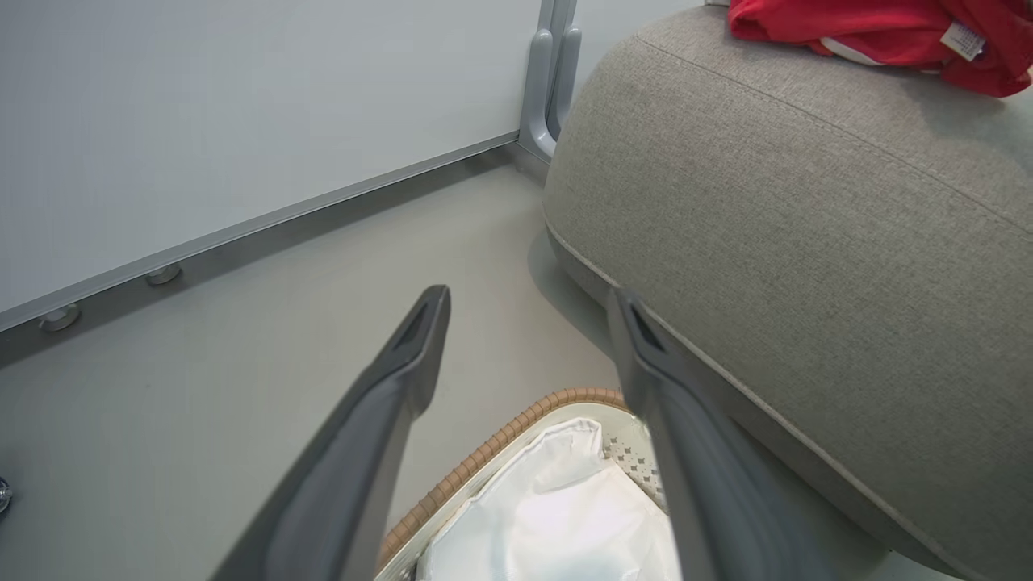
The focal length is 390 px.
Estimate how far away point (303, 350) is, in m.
0.433
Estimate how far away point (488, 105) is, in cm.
59.9
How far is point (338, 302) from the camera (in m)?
0.482
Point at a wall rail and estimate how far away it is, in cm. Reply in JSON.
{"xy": [242, 230], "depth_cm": 45.0}
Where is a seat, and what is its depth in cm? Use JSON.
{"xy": [807, 243], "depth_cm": 26.6}
